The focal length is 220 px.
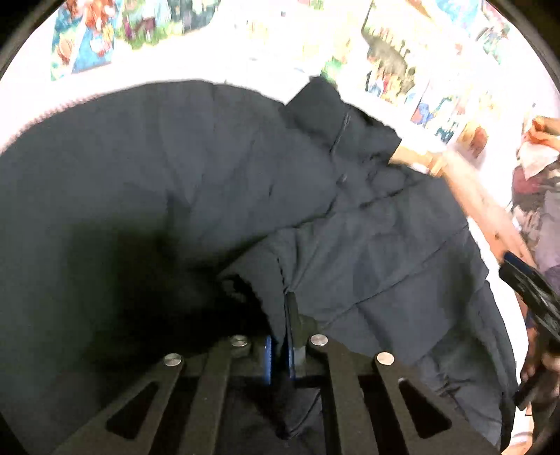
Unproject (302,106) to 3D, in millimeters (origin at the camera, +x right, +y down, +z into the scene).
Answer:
(30, -162, 218)

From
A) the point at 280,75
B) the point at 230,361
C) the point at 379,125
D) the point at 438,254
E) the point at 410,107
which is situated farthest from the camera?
the point at 410,107

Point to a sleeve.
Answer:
(368,259)

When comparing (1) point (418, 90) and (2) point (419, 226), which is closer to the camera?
(2) point (419, 226)

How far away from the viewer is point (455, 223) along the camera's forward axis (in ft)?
0.819

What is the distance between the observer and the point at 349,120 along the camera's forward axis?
0.231 m

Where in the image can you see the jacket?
(175, 182)

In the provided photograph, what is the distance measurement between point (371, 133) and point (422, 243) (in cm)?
17.1

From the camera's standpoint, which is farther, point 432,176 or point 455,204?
point 432,176

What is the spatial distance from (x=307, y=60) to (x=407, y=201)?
0.393 meters

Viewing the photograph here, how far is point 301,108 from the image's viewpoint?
21.8cm

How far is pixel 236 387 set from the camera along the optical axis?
62 mm

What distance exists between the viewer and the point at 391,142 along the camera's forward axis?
10.65 inches

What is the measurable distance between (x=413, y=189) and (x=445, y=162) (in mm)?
540

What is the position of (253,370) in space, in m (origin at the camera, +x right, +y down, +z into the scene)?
(-0.008, 0.044, 0.065)

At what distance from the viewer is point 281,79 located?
0.391m

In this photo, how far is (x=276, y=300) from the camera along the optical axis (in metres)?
0.099

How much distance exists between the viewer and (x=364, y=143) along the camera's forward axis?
0.256 meters

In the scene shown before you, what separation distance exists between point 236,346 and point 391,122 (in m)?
0.675
